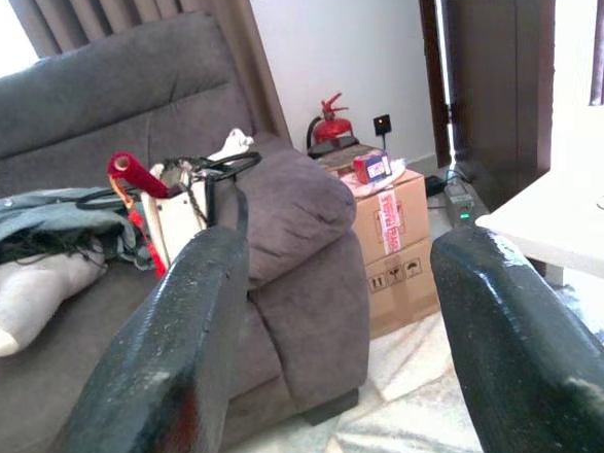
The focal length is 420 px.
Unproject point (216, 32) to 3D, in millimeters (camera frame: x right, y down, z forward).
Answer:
(-240, -544, 1159)

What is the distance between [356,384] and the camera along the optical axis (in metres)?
0.927

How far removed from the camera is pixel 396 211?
40.17 inches

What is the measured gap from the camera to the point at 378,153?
1.015m

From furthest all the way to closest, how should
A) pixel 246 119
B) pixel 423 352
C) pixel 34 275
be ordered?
1. pixel 246 119
2. pixel 423 352
3. pixel 34 275

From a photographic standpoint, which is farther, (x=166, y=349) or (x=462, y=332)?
(x=462, y=332)

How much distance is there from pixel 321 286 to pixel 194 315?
2.453 ft

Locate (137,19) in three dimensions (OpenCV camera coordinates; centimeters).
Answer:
(-50.9, -64.1, 128.0)

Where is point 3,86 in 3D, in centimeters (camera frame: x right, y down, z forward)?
(-75.1, -35.2, 105.4)

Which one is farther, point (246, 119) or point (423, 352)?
point (246, 119)

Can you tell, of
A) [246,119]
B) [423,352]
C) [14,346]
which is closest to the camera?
[14,346]

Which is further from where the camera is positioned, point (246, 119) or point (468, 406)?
point (246, 119)

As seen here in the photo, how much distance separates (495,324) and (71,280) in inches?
34.44

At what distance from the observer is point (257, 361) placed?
79.9 centimetres

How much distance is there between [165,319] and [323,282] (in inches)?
29.36

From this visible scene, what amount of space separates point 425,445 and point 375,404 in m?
0.147

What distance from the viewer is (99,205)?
0.862m

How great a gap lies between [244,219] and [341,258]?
0.197 meters

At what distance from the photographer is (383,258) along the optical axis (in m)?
1.053

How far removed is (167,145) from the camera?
3.574 ft

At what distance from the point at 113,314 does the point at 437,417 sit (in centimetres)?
70.5

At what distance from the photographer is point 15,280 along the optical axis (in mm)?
750

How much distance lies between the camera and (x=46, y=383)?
71.5 centimetres
